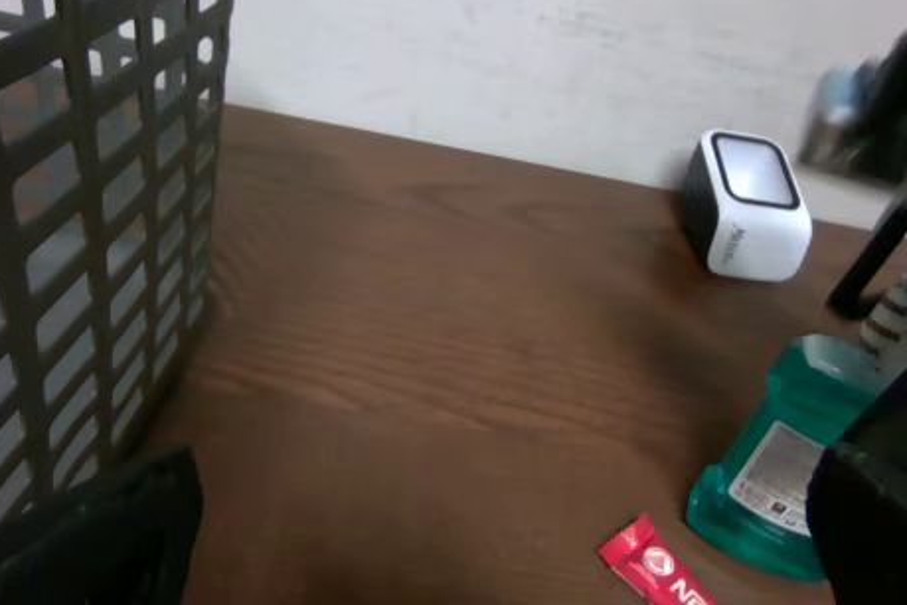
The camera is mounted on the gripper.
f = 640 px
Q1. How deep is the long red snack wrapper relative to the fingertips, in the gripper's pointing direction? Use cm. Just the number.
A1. 14.4

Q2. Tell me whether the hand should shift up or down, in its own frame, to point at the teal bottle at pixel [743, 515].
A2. down

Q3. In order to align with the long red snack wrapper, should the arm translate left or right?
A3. right

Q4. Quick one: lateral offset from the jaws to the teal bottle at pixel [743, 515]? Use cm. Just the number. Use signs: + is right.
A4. 12.1

